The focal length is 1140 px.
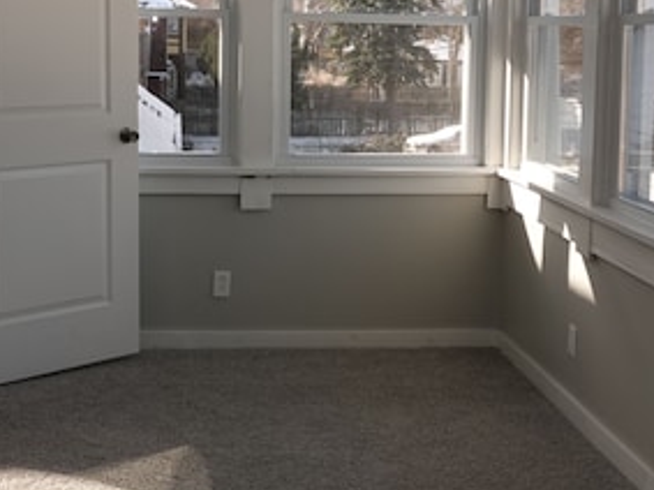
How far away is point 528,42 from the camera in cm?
449

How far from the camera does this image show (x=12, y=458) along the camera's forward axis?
141 inches

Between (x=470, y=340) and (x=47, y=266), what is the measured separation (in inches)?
72.1

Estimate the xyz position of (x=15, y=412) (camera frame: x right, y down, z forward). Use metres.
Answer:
(-1.08, 0.58, 3.99)

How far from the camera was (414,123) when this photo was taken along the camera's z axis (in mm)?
4882

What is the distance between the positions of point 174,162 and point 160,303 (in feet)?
1.95

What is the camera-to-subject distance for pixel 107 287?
4.51 m

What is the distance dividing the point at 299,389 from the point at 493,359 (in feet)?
3.03

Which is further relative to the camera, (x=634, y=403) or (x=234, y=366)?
(x=234, y=366)

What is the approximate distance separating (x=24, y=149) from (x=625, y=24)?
2.19 metres

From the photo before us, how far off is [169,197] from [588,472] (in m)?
2.05

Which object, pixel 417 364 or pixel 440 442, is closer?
pixel 440 442

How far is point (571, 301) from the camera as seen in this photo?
13.3ft

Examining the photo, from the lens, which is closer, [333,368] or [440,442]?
[440,442]

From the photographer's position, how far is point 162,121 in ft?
15.6

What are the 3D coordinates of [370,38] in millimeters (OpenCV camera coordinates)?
(187, -881, 4783)

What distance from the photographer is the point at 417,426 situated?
395 centimetres

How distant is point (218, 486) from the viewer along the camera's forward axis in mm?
3401

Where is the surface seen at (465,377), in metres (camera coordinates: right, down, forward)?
(0.54, 0.52, 4.51)

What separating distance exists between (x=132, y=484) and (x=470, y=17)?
2.46 metres

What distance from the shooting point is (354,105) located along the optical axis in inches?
191
